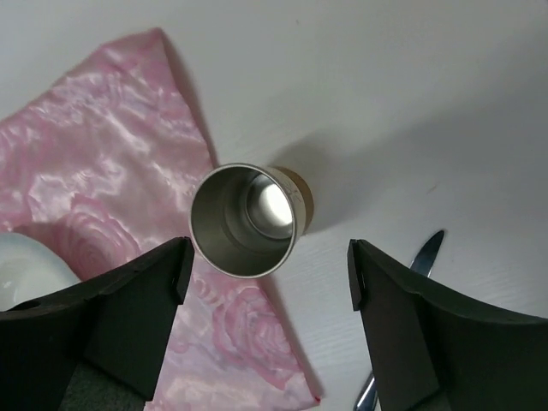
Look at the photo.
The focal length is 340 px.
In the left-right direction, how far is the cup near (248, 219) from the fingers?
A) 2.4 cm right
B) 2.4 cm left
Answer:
B)
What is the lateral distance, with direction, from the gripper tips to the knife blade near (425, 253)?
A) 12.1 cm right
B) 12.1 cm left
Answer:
A)
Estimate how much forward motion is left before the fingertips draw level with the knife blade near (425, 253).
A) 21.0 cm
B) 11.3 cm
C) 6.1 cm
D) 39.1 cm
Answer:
C)
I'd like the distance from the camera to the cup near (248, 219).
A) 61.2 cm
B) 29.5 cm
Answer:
B)
